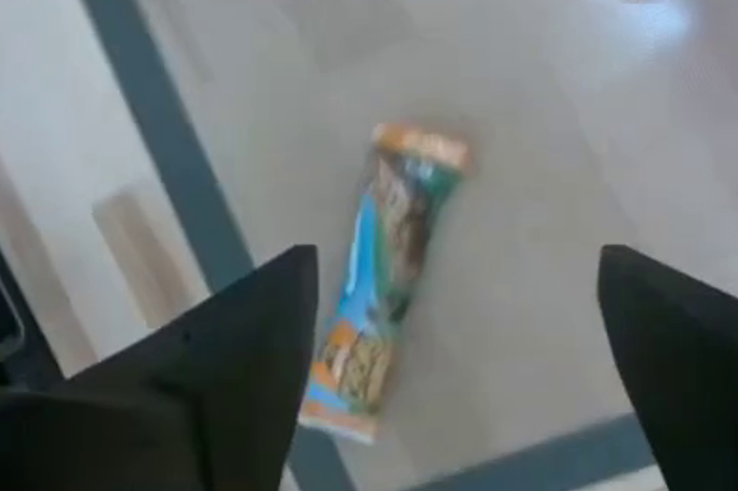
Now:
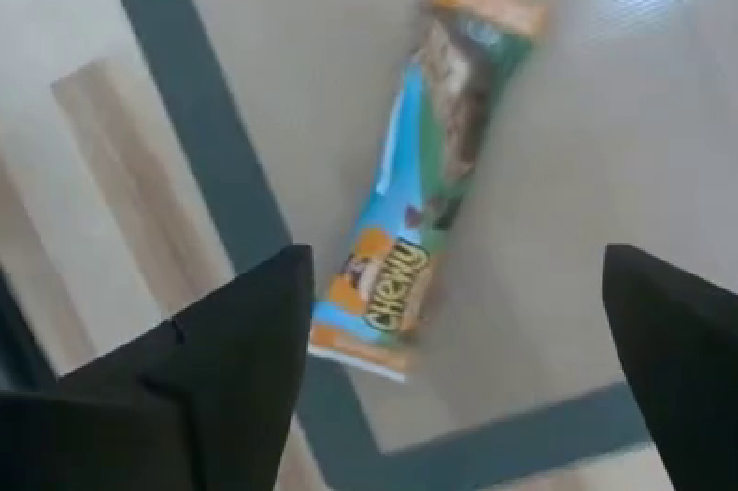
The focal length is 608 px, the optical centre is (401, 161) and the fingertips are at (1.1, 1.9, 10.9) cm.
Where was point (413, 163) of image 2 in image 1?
[370, 271]
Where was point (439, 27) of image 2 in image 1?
[385, 165]
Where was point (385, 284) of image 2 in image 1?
[353, 366]
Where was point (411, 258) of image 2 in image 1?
[372, 346]
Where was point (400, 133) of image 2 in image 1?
[360, 247]
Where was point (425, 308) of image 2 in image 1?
[386, 385]
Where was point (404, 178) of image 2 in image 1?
[364, 282]
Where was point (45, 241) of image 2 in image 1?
[88, 333]
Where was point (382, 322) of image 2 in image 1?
[352, 396]
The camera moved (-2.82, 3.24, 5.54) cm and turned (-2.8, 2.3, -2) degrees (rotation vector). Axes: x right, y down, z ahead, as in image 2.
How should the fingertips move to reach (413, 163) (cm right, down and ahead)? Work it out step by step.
Same point in image 1: (370, 271)
Lens distortion: small
Corrected for the turn = (370, 271) rotated by (2.8, -2.3, 2) degrees = (343, 239)
Shift in y = 239 - 163 = 76 px
Pixels from centre = 239 - 161 = 78 px
Depth = (focal length × move down - pixels from centre × move ahead) / shift = (608 × 3.24 - 78 × 5.54) / 76 = (1969.92 - 432.12) / 76 = 1537.8 / 76 = 20.2 cm
Right of the camera = (x - centre x) × depth / focal length = (413 - 401) × 20.2 / 608 = 0.4 cm
Down from the camera = (y - centre y) × depth / focal length = (163 - 161) × 20.2 / 608 = 0.1 cm
From the fingertips = (right, down, depth) - fingertips = (0.4, 0.1, 20.2) - (1.1, 1.9, 10.9) = (-0.7, -1.8, 9.3) cm
Between the fingers? no
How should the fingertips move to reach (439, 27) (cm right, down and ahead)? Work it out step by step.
Same point in image 1: (385, 165)
Lens distortion: small
Corrected for the turn = (385, 165) rotated by (2.8, -2.3, 2) degrees = (361, 134)
Shift in y = 134 - 27 = 107 px
Pixels from centre = 134 - 161 = -27 px
Depth = (focal length × move down - pixels from centre × move ahead) / shift = (608 × 3.24 - (-27) × 5.54) / 107 = (1969.92 - (-149.58)) / 107 = 2119.5 / 107 = 19.8 cm
Right of the camera = (x - centre x) × depth / focal length = (439 - 401) × 19.8 / 608 = 1.2 cm
Down from the camera = (y - centre y) × depth / focal length = (27 - 161) × 19.8 / 608 = -4.4 cm
From the fingertips = (right, down, depth) - fingertips = (1.2, -4.4, 19.8) - (1.1, 1.9, 10.9) = (0.1, -6.3, 8.9) cm
Between the fingers? no
